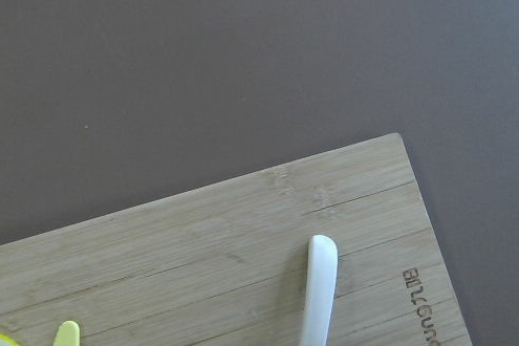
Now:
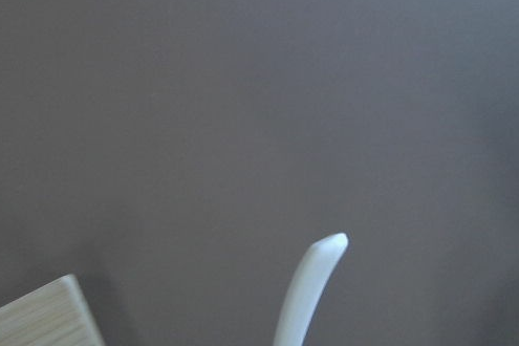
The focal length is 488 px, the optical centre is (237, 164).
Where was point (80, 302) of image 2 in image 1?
[410, 150]
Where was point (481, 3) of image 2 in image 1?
out of view
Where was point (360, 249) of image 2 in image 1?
out of view
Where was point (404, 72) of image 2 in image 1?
out of view
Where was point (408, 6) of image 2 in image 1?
out of view
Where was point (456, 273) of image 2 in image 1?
out of view
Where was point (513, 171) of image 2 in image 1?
out of view
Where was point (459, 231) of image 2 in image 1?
out of view
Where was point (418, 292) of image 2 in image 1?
out of view
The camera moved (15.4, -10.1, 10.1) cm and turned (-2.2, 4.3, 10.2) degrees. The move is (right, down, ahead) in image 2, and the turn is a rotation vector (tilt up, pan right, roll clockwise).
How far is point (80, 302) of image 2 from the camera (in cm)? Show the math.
In image 1: (410, 150)
Lens distortion: small
Without the rotation = (410, 150) rotated by (2.2, -4.3, -10.2) degrees = (364, 105)
Parallax in x = 364 - 80 = 284 px
Pixels from centre = 364 - 237 = 127 px
Depth = (focal length · move right - pixels from centre · move ahead) / parallax = (488 · 15.4 - 127 · 10.1) / 284 = (7515.2 - 1282.7) / 284 = 6232.5 / 284 = 21.9 cm
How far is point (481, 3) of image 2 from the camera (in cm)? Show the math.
In image 1: out of view, so can't triangulate
Depth by eye ≈ 28.5 cm
